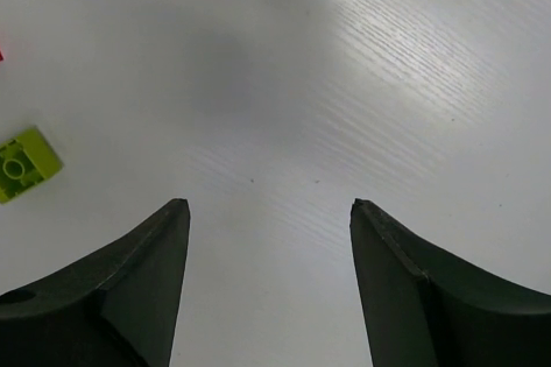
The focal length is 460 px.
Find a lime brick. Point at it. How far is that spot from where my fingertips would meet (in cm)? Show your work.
Where the fingertips would meet: at (268, 208), depth ≈ 14.9 cm
Lime brick: at (25, 162), depth ≈ 27.6 cm
Ahead = object depth - fingertip depth = 27.6 - 14.9 = 12.7 cm
Right of the fingertips ≈ -15.0 cm
Down from the fingertips ≈ -0.9 cm
Total distance = sqrt(ahead^2 + right^2 + down^2) = sqrt(12.7^2 + (-15.0)^2 + (-0.9)^2) = 19.7 cm
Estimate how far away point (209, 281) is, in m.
0.32
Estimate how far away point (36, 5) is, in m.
0.26
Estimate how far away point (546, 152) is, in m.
0.28
